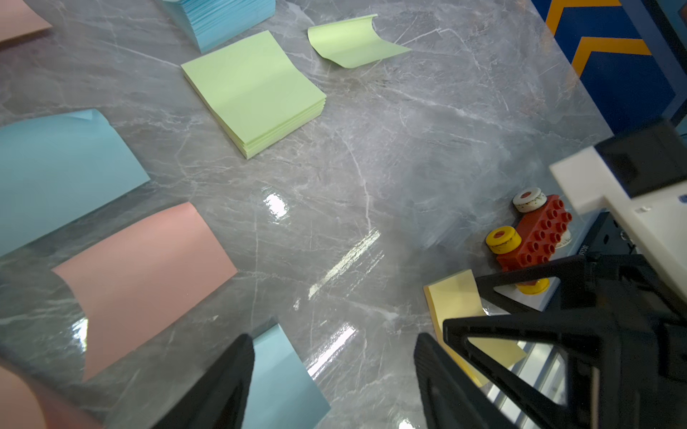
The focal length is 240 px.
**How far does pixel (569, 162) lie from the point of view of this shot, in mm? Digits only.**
131

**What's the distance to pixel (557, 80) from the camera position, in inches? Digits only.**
13.9

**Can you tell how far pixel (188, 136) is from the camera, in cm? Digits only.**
17.4

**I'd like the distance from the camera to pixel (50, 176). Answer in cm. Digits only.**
14.0

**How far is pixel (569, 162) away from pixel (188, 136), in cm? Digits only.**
24.0

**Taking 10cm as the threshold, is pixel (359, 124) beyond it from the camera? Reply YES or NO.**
YES

